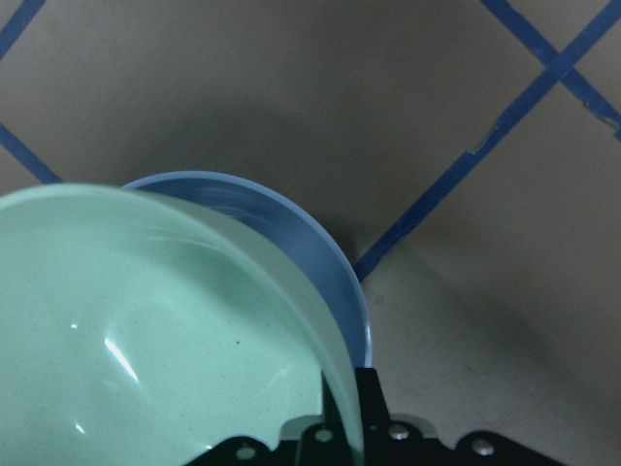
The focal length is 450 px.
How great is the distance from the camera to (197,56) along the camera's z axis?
249mm

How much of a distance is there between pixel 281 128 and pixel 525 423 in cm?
22.2

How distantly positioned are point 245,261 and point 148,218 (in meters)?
0.038

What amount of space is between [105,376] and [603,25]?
288 mm

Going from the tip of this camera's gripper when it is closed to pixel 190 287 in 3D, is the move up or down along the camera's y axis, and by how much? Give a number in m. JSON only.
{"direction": "up", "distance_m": 0.039}

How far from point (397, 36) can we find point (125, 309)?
0.628 feet

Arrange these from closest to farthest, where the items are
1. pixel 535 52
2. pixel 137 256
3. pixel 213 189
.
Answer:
pixel 137 256
pixel 213 189
pixel 535 52

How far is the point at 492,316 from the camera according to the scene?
0.842ft

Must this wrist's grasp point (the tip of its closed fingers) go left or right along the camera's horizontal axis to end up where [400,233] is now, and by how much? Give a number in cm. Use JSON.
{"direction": "right", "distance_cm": 3.7}

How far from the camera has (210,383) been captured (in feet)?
0.551

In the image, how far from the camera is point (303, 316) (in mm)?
120

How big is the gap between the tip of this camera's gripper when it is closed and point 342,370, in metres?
0.034

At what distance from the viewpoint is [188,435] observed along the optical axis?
0.557 ft

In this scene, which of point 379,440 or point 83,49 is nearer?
point 379,440

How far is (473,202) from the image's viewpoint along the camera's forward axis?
249 mm

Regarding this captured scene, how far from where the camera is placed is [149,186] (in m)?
0.193

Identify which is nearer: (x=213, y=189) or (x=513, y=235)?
(x=213, y=189)

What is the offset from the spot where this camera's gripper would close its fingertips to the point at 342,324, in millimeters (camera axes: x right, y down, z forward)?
(1, -15, 52)

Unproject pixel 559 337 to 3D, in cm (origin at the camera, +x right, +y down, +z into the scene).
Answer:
(14.0, 5.8, 25.5)

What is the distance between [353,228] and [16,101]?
0.683 feet

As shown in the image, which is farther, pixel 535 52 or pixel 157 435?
pixel 535 52

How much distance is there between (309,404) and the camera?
156 mm

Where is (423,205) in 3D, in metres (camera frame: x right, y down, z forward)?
(0.062, -0.016, 0.251)

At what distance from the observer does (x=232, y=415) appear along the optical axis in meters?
0.168

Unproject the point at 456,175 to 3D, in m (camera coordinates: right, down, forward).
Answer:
(0.079, -0.033, 0.248)

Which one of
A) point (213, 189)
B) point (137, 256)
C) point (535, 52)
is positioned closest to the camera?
point (137, 256)

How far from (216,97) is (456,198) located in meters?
0.145
